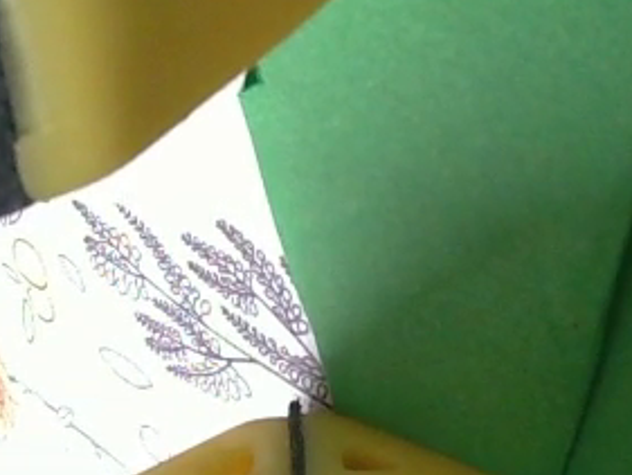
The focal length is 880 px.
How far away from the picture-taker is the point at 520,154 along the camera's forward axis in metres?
0.066

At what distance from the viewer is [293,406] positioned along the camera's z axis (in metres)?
0.092

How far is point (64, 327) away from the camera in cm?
13.0

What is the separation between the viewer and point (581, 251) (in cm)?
6.6

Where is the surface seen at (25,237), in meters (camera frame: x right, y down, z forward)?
(-0.042, 0.000, 0.128)

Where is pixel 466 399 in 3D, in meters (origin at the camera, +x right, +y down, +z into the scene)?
(0.013, 0.014, 0.080)

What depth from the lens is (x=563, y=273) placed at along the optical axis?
2.67 inches

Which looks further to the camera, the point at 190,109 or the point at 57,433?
the point at 57,433

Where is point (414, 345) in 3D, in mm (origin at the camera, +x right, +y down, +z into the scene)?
(9, 10, 81)

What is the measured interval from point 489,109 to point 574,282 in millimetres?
14

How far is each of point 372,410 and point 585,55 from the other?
4.3 cm

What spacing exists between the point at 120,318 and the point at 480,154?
64 millimetres

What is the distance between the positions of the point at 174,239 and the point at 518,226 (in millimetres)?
46

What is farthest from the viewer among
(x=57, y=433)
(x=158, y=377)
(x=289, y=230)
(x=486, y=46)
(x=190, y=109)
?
(x=57, y=433)

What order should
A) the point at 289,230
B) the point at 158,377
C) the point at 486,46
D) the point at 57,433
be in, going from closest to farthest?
the point at 486,46, the point at 289,230, the point at 158,377, the point at 57,433

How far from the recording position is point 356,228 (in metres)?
0.081

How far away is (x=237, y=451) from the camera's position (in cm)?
8.5

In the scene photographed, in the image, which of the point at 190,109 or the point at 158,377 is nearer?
the point at 190,109

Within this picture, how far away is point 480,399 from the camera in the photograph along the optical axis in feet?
0.258

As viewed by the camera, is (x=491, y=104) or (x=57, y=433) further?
(x=57, y=433)

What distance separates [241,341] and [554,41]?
53mm

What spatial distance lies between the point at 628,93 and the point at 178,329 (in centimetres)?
6.6

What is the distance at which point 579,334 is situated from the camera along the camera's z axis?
6.9 cm
